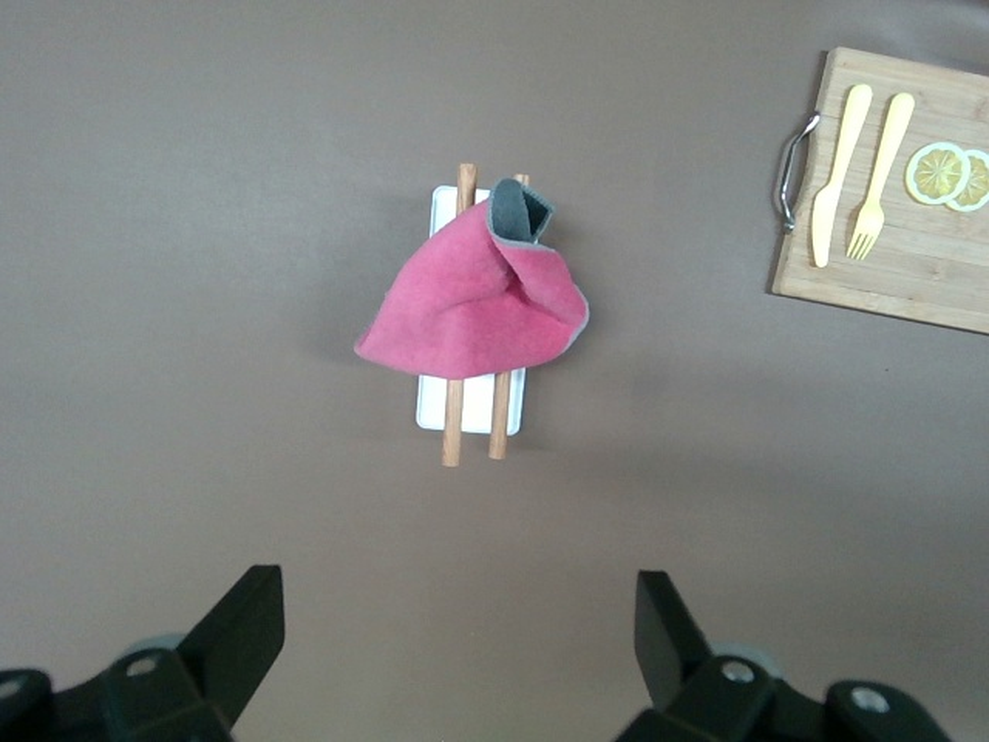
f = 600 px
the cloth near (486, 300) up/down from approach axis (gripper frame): Up by 4 inches.
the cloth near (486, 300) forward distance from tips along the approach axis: 13 inches.
